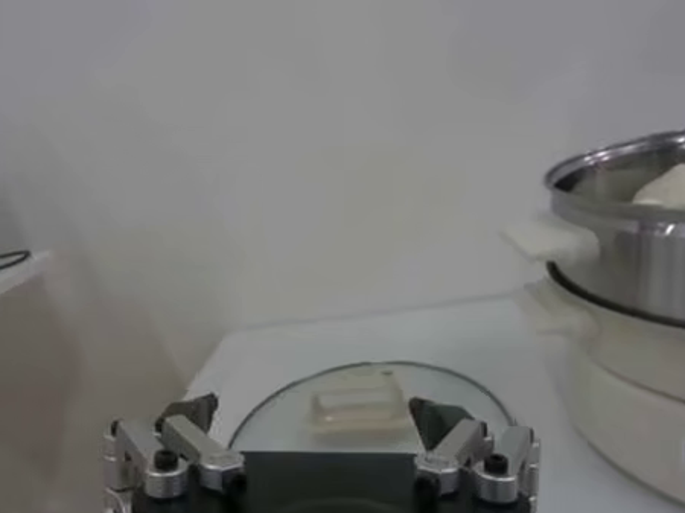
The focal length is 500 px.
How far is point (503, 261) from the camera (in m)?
0.698
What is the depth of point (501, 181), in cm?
65.9
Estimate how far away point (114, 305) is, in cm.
85.6
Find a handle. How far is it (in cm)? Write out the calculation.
Pixel: (547, 238)
Opposite edges: (503, 232), (596, 243)
Apparent size = √((596 - 503)² + (243 - 232)²) = 94 px
Actual size ≈ 7.1 cm
Distance from the camera = focal length × actual size / apparent size = 500 × 7.1 / 94 = 37.8 cm
